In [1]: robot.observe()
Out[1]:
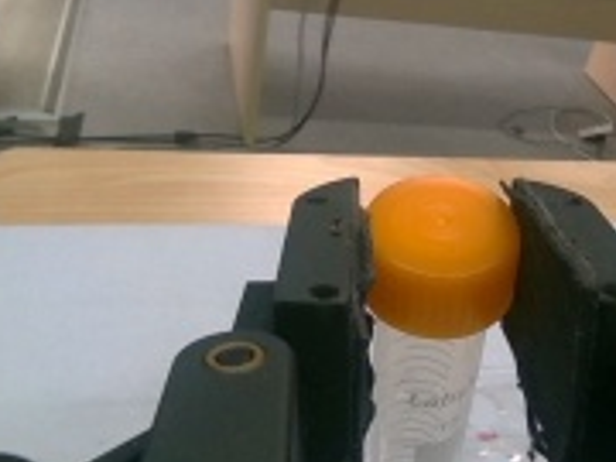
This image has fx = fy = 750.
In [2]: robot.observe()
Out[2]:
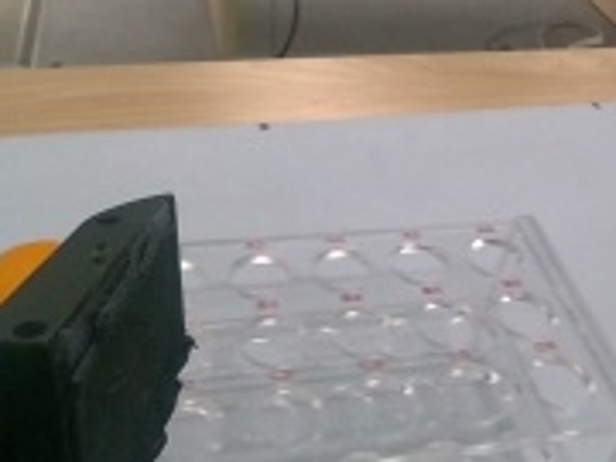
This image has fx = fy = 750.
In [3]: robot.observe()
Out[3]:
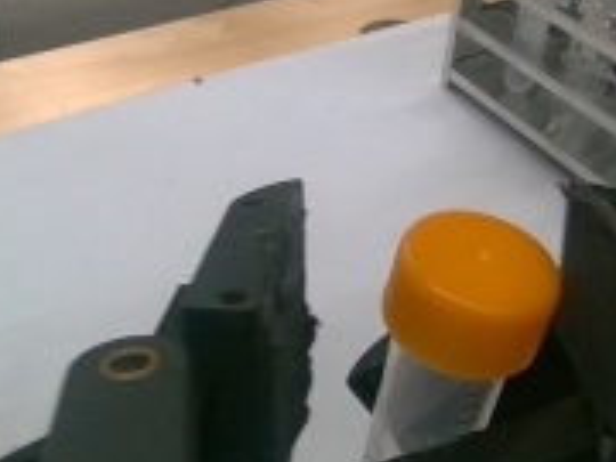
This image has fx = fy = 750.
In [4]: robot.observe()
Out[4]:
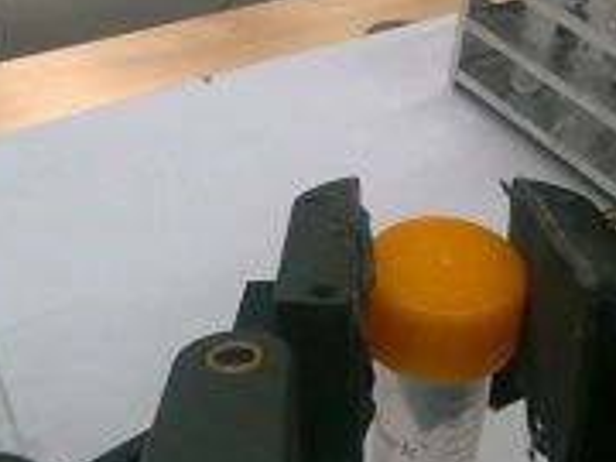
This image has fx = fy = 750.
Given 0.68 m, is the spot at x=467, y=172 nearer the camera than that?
Yes
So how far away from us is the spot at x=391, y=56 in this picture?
0.43 m
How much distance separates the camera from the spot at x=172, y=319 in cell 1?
0.34 m
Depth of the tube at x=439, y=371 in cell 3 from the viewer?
0.09 m
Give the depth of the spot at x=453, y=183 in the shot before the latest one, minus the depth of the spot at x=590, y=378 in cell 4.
0.26 m
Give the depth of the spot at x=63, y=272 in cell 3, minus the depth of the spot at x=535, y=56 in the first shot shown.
-2.18 m
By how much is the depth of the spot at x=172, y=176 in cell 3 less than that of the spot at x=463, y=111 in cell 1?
1.74 m
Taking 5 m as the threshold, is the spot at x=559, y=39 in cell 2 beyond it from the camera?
No
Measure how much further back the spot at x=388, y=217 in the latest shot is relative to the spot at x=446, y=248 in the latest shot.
0.23 m
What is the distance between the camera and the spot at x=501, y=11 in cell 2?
2.15 m
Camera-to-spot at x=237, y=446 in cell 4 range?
0.06 m
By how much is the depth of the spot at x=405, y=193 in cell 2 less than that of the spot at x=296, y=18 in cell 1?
1.33 m
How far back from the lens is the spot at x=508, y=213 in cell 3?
0.33 m
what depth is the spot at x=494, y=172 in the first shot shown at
0.52 m
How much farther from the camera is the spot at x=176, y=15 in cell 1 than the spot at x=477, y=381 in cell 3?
2.22 m
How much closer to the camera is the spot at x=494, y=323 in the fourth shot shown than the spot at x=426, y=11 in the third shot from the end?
2.02 m
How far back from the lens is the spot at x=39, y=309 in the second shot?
0.07 m
